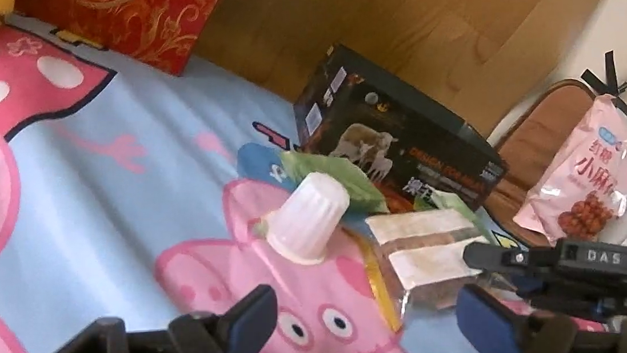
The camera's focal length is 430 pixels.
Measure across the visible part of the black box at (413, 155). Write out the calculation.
Physical size ≈ 22.0 cm
Edge pixels: (307, 83), (482, 202)
Size in pixels = √((482 - 307)² + (202 - 83)²) = 212 px
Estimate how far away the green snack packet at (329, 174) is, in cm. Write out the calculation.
Physical size ≈ 9.0 cm
Edge pixels: (282, 151), (386, 202)
Size in pixels = √((386 - 282)² + (202 - 151)²) = 116 px
Depth = focal length · physical size / size in pixels = 430 · 9.0 / 116 = 33.4 cm
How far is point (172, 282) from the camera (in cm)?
17.6
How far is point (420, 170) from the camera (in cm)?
40.4
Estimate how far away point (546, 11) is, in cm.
48.2
